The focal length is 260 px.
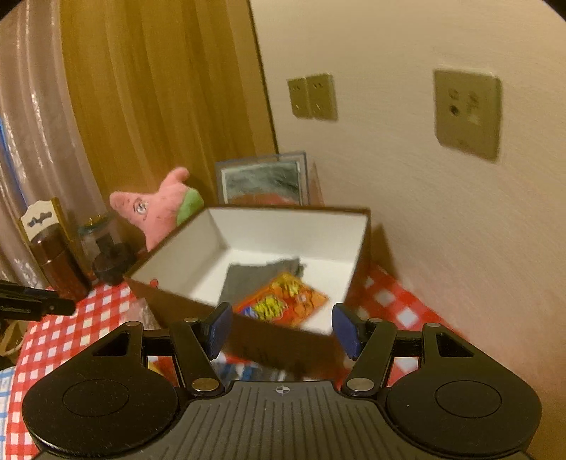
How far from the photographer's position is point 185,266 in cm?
49.6

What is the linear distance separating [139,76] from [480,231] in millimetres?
723

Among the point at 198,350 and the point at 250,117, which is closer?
the point at 198,350

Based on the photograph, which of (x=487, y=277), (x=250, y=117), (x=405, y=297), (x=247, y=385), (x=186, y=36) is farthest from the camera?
(x=250, y=117)

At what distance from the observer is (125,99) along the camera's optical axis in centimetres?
48.0

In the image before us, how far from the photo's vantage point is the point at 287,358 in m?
0.29

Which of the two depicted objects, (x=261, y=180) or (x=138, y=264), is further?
(x=261, y=180)

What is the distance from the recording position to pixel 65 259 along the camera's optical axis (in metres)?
0.48

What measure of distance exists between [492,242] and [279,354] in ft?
0.91

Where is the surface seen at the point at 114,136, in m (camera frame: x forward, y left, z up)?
(0.511, 0.411, 0.267)

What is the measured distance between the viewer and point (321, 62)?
37.9 centimetres

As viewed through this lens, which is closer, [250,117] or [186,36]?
[186,36]

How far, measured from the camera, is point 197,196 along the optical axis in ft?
1.96

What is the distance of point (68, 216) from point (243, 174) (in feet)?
4.05

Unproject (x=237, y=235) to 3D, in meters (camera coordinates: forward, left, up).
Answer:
(0.551, 0.094, 0.021)

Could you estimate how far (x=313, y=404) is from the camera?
0.05 metres

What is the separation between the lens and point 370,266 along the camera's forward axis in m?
0.45

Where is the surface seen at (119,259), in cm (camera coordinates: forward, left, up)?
(53.8, 38.6, -3.3)

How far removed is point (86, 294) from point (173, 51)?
64.4 centimetres

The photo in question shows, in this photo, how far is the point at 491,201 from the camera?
0.21m

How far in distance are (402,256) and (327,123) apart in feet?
0.90

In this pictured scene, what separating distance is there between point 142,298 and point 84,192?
1.27m

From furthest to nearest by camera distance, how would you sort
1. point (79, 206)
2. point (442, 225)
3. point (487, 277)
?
point (79, 206) > point (442, 225) > point (487, 277)
